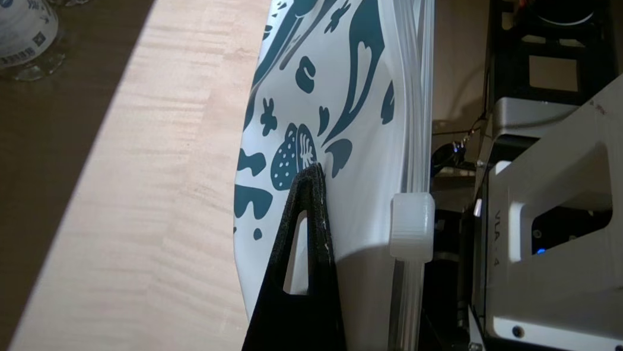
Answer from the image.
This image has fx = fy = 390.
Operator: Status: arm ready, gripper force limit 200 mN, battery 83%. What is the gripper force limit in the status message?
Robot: 200 mN
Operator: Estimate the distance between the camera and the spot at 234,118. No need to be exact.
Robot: The spot at 234,118 sits about 31 centimeters away.
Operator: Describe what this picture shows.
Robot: A white zip bag with a dark teal pattern lies on a light wooden table, with a black gripper finger in front of it and robot hardware at the right.
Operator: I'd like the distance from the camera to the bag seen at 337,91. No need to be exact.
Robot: It's about 11 centimeters away.
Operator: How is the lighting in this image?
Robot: The table is lit fairly well, but the left and right edges are dark.
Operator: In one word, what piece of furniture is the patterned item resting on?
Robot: Table
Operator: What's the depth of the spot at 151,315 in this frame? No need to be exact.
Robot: 25 centimeters or so.
